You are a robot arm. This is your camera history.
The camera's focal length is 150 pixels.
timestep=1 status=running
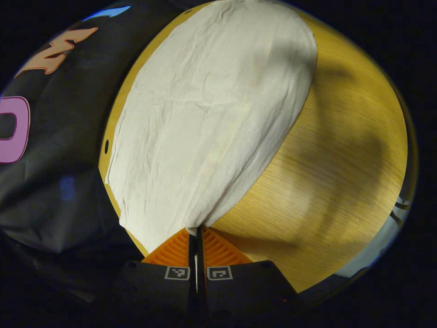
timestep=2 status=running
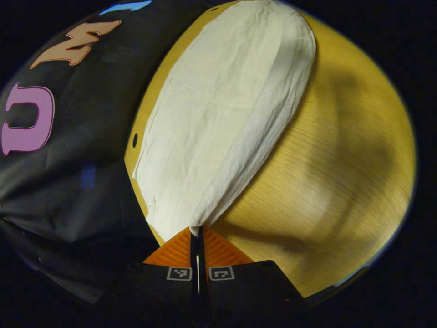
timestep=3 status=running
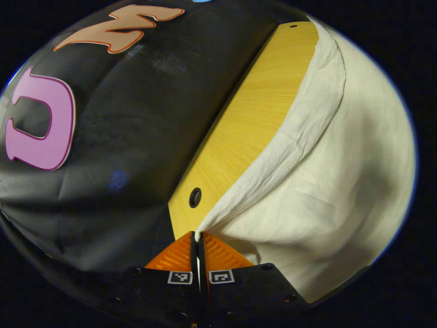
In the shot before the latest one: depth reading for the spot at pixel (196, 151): 0.191 m
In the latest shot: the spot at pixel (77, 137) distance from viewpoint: 0.210 m
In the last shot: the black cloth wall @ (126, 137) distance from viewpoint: 0.287 m
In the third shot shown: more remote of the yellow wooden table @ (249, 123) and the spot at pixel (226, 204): the yellow wooden table @ (249, 123)
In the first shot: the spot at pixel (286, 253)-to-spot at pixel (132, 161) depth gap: 0.135 m
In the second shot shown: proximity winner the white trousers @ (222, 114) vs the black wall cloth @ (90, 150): the white trousers
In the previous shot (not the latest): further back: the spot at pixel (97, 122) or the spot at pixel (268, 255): the spot at pixel (97, 122)
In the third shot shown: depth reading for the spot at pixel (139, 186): 0.363 m
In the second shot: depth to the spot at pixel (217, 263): 0.072 m
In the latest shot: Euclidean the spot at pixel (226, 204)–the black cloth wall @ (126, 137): 0.296 m
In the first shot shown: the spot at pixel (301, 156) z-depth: 0.093 m
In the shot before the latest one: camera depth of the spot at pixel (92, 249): 0.341 m
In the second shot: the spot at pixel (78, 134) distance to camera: 0.335 m
